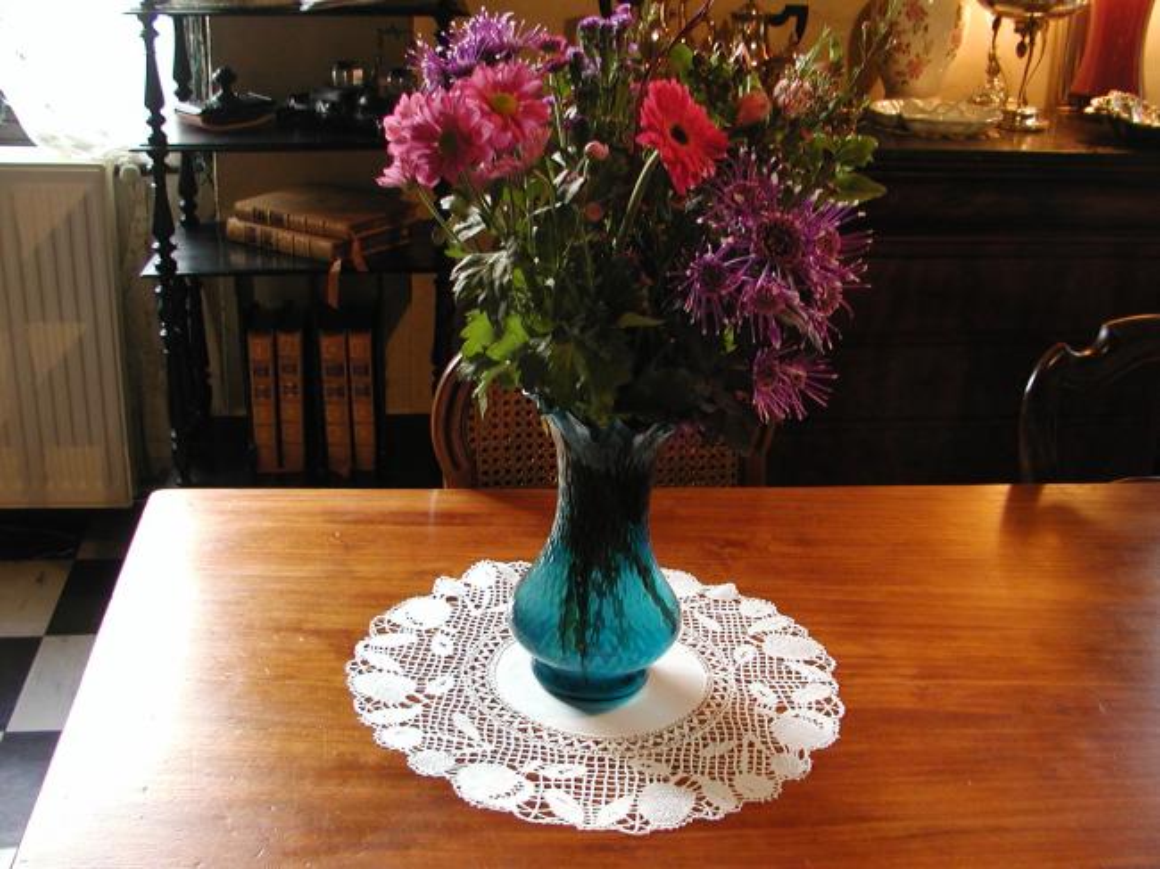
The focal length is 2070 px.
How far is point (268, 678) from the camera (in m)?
2.078
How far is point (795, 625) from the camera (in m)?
2.219
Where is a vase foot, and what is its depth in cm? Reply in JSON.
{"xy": [588, 684], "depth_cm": 204.9}
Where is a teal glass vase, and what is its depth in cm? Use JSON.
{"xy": [596, 570], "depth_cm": 199.8}
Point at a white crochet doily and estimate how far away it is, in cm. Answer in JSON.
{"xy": [596, 755], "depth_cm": 199.7}
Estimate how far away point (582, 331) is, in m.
1.850
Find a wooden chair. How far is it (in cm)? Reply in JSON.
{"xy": [534, 450], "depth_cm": 260.0}
